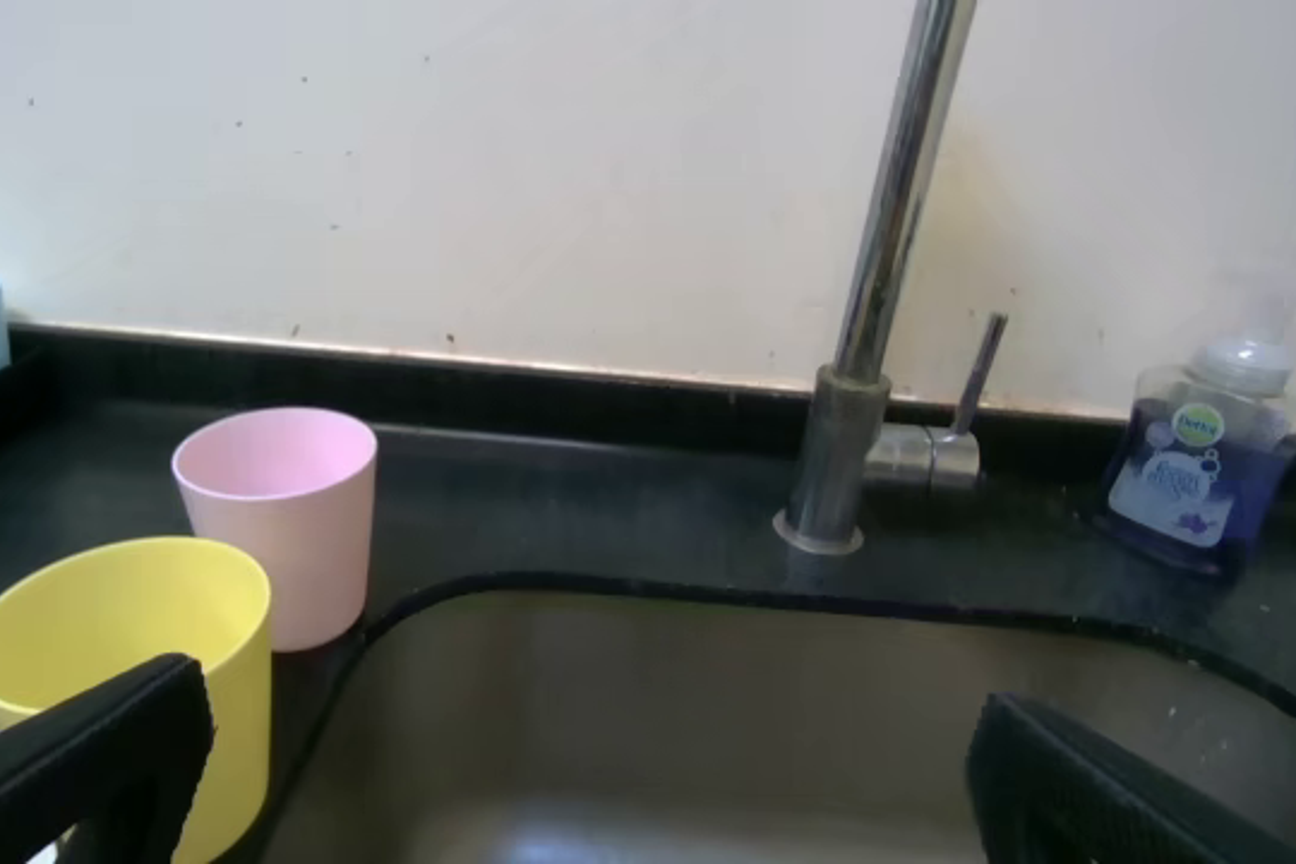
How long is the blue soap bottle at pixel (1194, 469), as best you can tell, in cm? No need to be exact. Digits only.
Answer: 12
